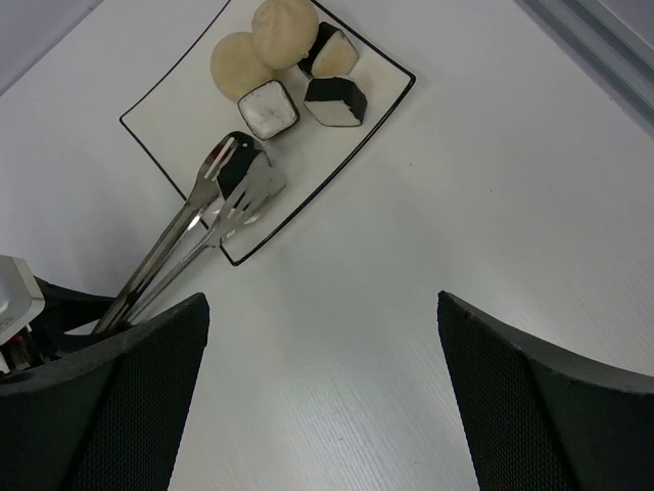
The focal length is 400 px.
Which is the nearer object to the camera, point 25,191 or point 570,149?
point 570,149

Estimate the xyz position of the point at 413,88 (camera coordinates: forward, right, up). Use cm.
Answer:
(33.9, 7.5, 13.5)

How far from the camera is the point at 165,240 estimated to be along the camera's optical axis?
359 millimetres

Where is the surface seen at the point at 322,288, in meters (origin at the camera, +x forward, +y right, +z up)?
(0.335, -0.002, -0.035)

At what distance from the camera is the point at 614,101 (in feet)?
0.953

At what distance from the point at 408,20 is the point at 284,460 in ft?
1.276

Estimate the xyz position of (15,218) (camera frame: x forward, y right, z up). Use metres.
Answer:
(0.467, -0.366, 0.033)

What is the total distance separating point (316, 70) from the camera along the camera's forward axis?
1.051 ft

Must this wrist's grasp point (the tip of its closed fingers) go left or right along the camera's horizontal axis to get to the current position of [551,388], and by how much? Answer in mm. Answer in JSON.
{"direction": "right", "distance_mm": 44}

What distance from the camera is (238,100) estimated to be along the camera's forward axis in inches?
14.09

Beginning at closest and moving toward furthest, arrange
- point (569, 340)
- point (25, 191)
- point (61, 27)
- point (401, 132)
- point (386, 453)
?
1. point (569, 340)
2. point (386, 453)
3. point (401, 132)
4. point (25, 191)
5. point (61, 27)

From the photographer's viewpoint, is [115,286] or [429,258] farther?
[115,286]

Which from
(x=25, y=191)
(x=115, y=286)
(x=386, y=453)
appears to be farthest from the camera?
(x=25, y=191)

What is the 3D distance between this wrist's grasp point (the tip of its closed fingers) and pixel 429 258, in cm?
18.4

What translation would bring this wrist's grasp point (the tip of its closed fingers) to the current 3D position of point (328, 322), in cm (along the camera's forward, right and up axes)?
(18.0, 0.5, -4.2)

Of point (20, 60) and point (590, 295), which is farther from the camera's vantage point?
point (20, 60)

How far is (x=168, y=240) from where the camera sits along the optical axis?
0.359 meters

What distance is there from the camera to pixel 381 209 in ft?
1.084

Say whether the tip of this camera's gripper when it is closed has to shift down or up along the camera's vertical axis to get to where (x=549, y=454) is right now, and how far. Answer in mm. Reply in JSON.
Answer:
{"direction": "down", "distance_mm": 18}

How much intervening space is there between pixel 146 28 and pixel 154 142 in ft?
0.484

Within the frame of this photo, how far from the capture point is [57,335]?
0.279 metres

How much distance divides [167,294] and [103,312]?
56mm

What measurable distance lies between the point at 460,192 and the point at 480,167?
2.5cm

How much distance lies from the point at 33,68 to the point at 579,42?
23.90 inches

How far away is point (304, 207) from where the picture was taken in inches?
13.86

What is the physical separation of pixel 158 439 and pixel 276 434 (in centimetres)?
24.5

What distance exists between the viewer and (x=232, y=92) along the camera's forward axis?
1.158 feet
